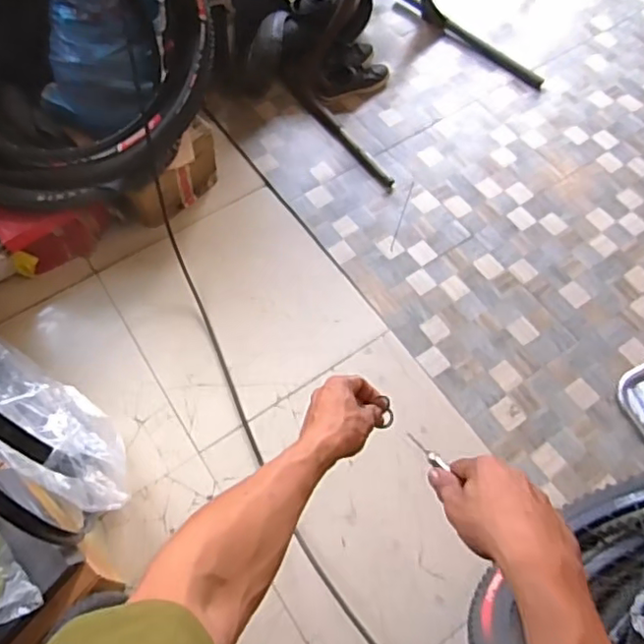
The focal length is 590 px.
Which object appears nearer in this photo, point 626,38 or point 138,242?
point 138,242

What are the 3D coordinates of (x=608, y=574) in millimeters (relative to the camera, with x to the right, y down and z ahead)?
(565, 493, 1388)

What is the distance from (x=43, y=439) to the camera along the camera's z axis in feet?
3.517

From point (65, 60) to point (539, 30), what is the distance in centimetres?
179.3

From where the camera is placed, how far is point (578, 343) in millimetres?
1731

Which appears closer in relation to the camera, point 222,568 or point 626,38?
point 222,568

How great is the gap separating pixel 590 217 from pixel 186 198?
4.176 ft

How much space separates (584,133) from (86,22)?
64.52 inches

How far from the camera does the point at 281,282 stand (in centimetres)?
171.6

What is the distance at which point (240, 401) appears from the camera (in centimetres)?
154.7

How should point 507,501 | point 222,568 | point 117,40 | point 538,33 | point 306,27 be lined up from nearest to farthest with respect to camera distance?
1. point 222,568
2. point 507,501
3. point 117,40
4. point 306,27
5. point 538,33

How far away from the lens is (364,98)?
201.4 centimetres

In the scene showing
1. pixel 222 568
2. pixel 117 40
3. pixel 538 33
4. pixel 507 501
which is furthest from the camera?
pixel 538 33

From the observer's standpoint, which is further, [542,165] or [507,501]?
[542,165]

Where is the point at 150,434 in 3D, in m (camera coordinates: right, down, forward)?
(-0.438, 0.268, 1.496)

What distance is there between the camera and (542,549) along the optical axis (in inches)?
19.49

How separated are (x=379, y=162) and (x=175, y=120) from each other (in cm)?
74.3

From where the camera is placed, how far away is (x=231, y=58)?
1826 mm

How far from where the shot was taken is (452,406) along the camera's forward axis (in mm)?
1613

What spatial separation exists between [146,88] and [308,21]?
764mm

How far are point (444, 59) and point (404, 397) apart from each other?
4.344 feet

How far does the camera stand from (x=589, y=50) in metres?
2.205

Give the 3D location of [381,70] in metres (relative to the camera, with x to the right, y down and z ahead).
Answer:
(0.204, -0.904, 2.031)
